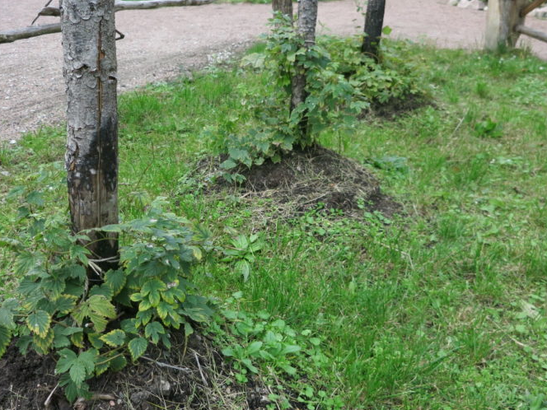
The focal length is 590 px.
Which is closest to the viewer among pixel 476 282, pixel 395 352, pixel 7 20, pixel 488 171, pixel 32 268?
pixel 32 268

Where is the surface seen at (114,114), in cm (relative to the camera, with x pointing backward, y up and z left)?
(-222, 34, 61)

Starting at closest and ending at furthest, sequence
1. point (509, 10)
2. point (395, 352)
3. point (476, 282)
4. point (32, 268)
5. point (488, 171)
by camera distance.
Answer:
point (32, 268)
point (395, 352)
point (476, 282)
point (488, 171)
point (509, 10)

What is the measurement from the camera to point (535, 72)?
7798 millimetres

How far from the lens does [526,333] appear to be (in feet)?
10.5

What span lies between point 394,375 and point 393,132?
135 inches

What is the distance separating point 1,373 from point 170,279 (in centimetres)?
75

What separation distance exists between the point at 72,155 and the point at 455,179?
3368 millimetres

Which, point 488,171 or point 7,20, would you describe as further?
point 7,20

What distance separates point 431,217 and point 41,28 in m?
3.52

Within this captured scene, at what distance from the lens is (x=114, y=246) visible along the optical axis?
2380mm

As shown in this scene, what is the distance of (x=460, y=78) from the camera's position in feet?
24.6

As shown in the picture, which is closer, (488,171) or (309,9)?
(309,9)

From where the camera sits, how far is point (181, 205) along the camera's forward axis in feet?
12.7

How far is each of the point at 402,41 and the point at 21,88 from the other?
4344 mm

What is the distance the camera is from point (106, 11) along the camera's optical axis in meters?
2.06

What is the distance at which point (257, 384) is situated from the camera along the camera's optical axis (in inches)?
99.0

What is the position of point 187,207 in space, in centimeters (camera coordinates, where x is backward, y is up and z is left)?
(-384, -2, 56)

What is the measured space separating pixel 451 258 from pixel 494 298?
38 cm

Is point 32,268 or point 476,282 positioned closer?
point 32,268

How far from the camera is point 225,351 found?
2538mm

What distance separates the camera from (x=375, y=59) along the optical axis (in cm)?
652

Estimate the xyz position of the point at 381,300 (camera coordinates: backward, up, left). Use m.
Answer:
(-3.13, -0.49, -0.56)
